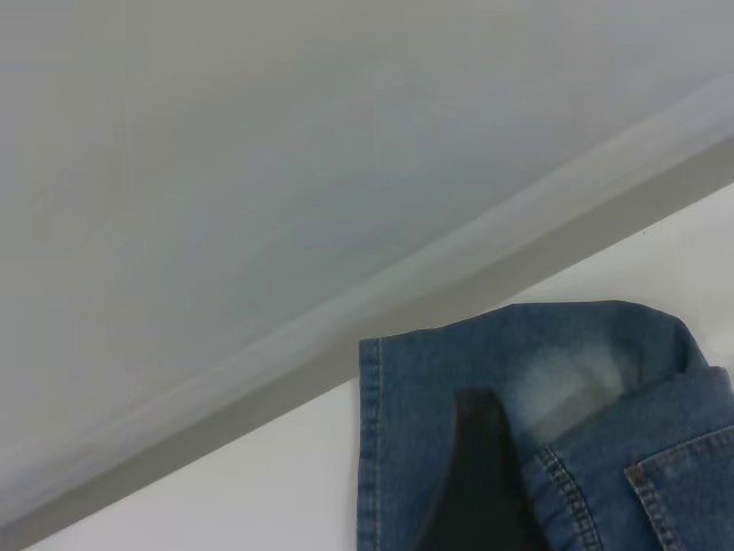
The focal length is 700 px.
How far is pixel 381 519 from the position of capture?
0.517 m

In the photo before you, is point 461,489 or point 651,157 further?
point 651,157

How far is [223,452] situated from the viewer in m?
0.561

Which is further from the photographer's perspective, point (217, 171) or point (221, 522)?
point (221, 522)

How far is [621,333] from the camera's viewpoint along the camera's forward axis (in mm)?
538

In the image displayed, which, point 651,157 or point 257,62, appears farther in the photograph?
point 651,157

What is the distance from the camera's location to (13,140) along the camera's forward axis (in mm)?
359

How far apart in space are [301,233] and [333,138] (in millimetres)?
75

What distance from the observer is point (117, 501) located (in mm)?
565

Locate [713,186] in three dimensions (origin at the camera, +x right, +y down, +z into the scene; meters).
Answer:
(0.276, -0.080, 0.577)

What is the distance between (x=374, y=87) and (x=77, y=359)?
0.268 m

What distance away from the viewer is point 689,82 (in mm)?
541

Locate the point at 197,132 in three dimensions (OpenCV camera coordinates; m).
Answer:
(-0.098, -0.085, 0.392)

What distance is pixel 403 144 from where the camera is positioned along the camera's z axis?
459 mm

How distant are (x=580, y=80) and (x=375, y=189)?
0.161 meters

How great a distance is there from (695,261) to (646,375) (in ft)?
0.337

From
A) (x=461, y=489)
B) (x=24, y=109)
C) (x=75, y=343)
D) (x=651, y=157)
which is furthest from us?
(x=651, y=157)

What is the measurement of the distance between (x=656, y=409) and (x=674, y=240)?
139 mm

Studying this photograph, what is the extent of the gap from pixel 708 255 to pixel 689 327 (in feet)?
0.205

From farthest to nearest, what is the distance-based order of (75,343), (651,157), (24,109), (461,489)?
(651,157) → (75,343) → (24,109) → (461,489)

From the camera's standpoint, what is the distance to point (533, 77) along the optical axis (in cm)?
46.6

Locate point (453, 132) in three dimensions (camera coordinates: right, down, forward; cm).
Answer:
(5.3, -10.2, 47.1)

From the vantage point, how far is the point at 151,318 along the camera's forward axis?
1.569 feet
